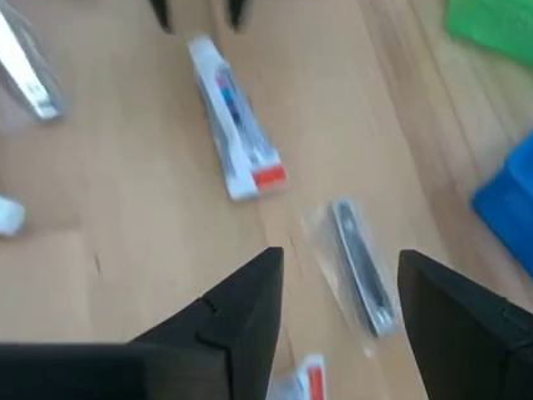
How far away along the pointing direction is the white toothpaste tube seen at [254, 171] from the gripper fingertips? 12.4 cm
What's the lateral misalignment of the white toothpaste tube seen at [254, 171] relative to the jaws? left 4.3 cm
